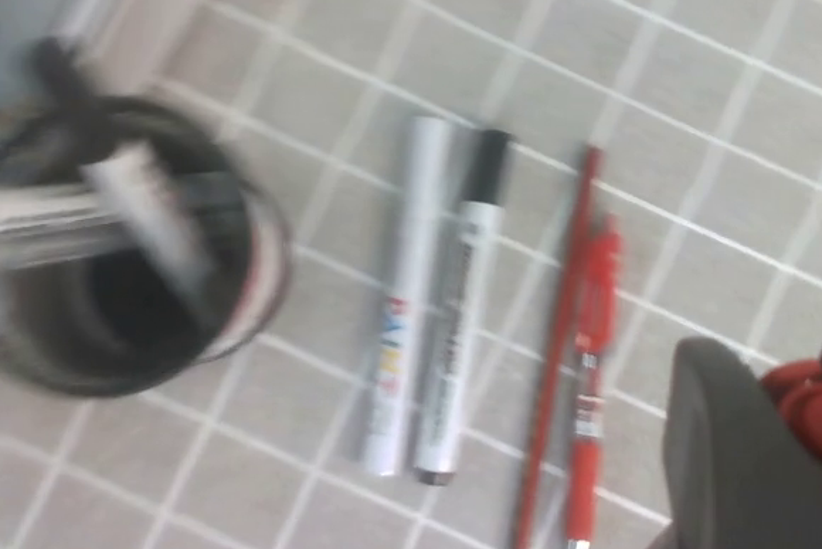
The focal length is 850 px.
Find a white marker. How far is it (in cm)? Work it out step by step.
Location: (430, 142)
Edge pixels: (381, 475), (435, 118)
Size in the image = √((435 − 381)² + (475 − 118)²) = 361 px
True size ≈ 14.6 cm
Depth = focal length × true size / size in the image = 850 × 14.6 / 361 = 34.4 cm
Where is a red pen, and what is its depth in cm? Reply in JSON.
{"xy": [600, 294], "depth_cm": 35.5}
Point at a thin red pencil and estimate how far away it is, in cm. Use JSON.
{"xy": [564, 309], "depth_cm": 35.9}
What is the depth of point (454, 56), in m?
0.371
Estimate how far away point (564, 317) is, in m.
0.359
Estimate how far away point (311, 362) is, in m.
0.356
